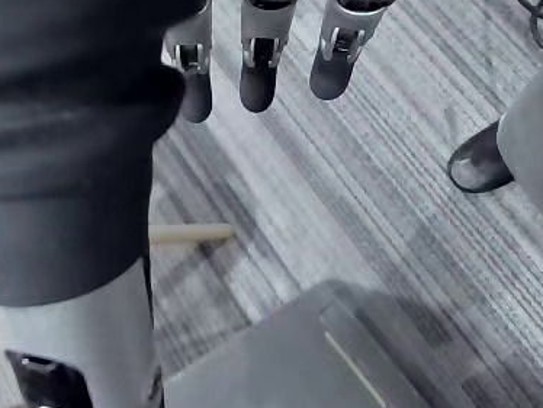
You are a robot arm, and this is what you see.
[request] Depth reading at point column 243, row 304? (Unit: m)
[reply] 0.69 metres
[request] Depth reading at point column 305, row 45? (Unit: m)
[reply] 0.63 metres
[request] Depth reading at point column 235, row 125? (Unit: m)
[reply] 0.68 metres
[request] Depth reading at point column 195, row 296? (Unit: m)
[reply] 0.72 metres
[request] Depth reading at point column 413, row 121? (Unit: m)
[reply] 0.58 metres
